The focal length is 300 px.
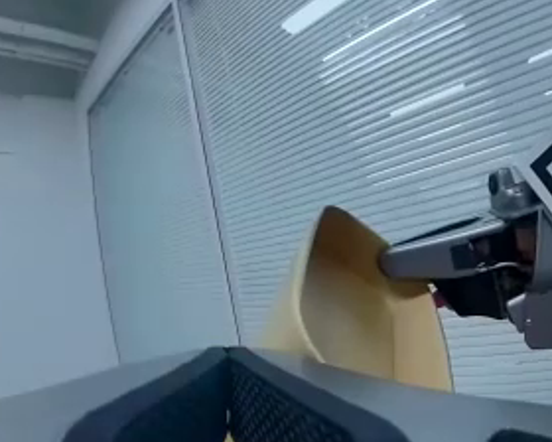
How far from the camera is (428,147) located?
0.621m

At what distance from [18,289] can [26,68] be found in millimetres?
1652

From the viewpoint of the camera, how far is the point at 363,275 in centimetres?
24.7

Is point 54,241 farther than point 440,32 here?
Yes

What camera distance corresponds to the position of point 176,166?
3.691 feet

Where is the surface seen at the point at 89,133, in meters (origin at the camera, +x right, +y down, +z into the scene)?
(-1.249, -0.597, 1.712)

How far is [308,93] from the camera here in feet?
2.558

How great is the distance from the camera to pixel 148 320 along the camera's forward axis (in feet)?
4.383

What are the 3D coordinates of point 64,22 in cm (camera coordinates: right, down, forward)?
(-164.6, -160.5, 171.1)

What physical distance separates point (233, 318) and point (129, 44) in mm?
1499

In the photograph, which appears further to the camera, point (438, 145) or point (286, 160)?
point (286, 160)

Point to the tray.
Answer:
(371,294)

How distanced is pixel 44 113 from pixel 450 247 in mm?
2448

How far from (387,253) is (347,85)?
1.995 feet

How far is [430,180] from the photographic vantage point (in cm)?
62.5

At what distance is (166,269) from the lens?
1.211 m

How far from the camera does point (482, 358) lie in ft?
1.871

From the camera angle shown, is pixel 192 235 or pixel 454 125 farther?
pixel 192 235
